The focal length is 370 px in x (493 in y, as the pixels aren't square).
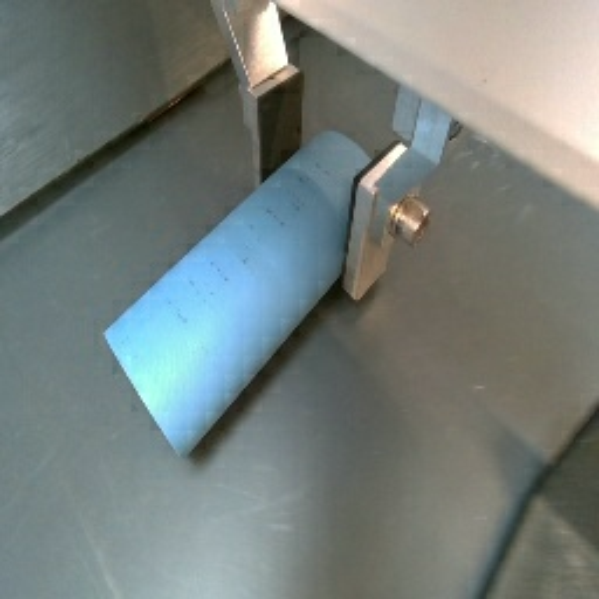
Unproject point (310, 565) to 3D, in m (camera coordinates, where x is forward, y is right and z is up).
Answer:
(0.107, 0.005, -0.058)

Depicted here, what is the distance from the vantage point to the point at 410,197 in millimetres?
115

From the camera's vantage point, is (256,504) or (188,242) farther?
(188,242)

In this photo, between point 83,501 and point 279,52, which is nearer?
point 83,501

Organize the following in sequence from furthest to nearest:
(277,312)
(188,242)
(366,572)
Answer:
(188,242), (277,312), (366,572)

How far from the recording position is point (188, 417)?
0.377 ft

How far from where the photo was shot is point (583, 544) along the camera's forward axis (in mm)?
100

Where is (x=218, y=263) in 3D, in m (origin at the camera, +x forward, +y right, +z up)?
(0.125, -0.025, 0.010)

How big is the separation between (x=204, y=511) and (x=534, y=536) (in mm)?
96

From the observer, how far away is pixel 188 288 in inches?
4.73

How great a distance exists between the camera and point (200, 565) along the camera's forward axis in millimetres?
108

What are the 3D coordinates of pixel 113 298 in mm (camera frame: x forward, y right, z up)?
(151, -74, 1)

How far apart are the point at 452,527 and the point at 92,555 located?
109mm

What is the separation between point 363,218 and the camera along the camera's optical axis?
118mm

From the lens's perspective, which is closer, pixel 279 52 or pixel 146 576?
pixel 146 576

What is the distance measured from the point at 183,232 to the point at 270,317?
2.45 inches

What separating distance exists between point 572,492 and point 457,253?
2.98 inches

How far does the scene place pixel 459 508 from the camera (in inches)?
4.37

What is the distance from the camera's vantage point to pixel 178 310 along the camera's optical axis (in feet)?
0.384

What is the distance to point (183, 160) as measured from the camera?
18.5cm

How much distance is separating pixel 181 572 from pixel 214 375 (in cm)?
4.4

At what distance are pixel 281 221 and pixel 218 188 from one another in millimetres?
56

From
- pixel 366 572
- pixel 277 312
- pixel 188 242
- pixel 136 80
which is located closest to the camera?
pixel 366 572
